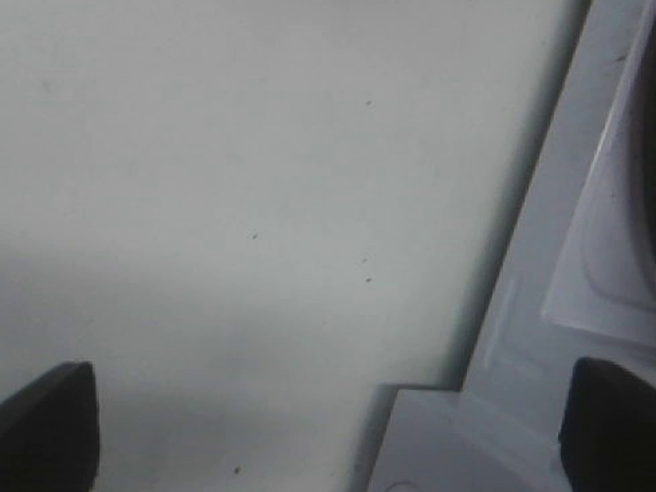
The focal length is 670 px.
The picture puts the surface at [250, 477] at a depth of 27.5 cm.
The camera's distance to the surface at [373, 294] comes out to 28.5 cm.
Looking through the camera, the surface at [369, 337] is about 28.9 cm away.
